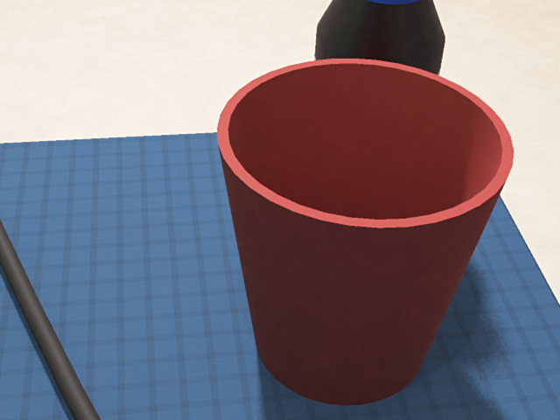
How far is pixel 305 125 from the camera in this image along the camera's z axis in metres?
0.272

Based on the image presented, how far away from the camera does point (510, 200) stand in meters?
1.711

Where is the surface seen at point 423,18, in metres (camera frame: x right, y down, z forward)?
(0.048, -0.063, 0.289)

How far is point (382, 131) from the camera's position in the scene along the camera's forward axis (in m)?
0.275

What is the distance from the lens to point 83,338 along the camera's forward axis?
0.929 feet

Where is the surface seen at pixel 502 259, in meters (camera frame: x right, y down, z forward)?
(0.082, 0.018, 0.320)

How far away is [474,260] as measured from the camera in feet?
1.048

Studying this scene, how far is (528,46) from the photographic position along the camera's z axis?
2203 mm

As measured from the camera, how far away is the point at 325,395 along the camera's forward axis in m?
0.263

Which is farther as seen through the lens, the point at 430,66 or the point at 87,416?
the point at 430,66

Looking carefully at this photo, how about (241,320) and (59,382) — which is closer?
(59,382)

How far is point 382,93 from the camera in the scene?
0.268 m

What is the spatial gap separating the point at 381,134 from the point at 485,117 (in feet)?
0.127

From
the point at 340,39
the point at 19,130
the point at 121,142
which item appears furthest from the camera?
the point at 19,130

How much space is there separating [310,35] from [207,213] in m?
1.925

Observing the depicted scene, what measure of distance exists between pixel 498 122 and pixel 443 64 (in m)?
1.933

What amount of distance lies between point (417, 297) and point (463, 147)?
0.052m
